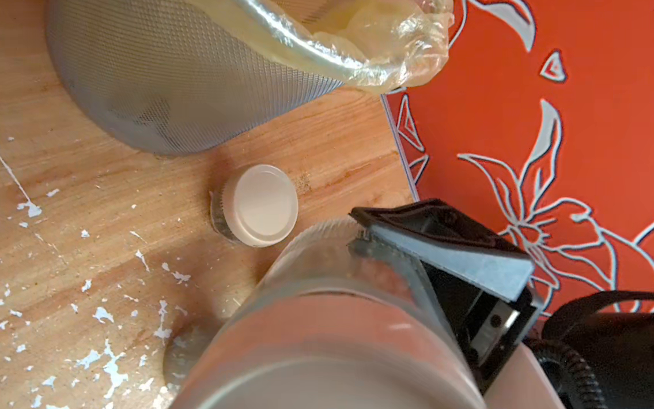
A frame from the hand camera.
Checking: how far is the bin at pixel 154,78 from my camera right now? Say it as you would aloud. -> two hundred eighty-six millimetres
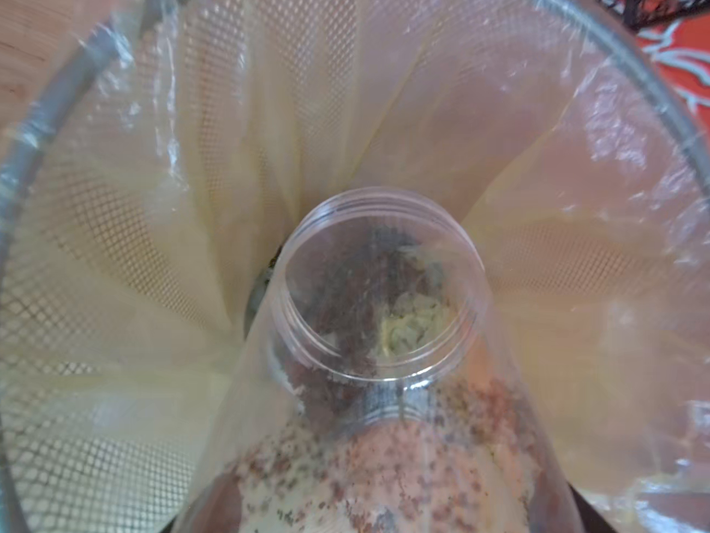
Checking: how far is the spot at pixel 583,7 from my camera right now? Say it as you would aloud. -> one hundred forty-one millimetres
